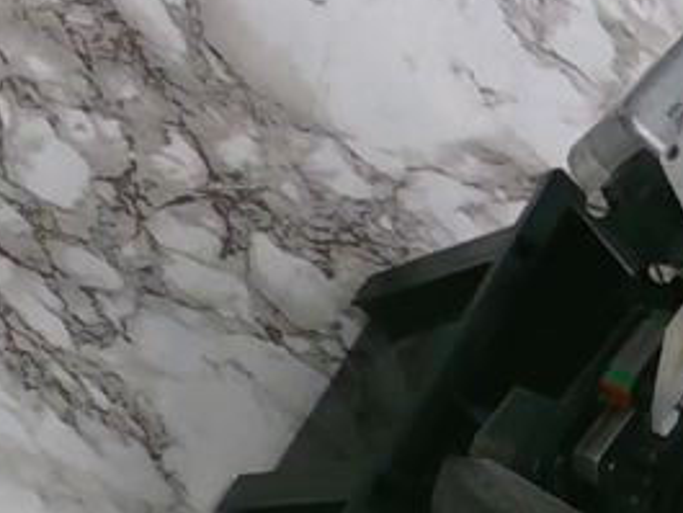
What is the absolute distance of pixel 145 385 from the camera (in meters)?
0.342

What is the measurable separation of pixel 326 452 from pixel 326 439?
0.012 meters

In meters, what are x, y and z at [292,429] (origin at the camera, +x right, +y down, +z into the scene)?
(-0.017, 0.058, 0.371)

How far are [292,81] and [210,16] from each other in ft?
0.123

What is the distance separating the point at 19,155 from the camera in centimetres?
33.4

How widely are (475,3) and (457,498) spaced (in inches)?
13.97

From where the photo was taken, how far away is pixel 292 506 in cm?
30.8

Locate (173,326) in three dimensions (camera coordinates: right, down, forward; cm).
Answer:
(-5.4, 2.2, 35.3)

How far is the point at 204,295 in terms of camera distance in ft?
1.190

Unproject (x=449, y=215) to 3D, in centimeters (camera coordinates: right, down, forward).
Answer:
(3.9, -1.5, 43.5)

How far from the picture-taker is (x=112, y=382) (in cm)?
33.5

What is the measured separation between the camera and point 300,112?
40.4 centimetres

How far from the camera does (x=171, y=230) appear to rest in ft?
1.182

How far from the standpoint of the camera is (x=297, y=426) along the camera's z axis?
372 mm

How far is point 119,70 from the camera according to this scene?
0.362m
